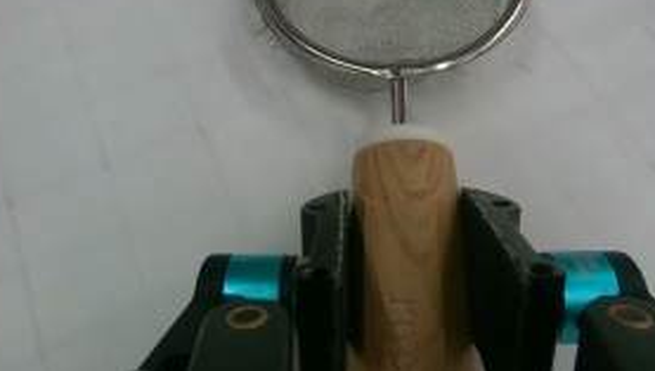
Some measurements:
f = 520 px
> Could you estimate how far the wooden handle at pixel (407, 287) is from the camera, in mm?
It's about 81 mm away.
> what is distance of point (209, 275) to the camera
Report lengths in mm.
Estimated at 76 mm.
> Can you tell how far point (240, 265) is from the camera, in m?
The depth is 0.077 m.
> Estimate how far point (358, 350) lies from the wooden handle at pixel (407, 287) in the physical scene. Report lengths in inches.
~0.5 in
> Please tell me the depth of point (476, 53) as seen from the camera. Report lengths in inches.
Maybe 4.8 in.
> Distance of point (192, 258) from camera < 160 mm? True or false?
true
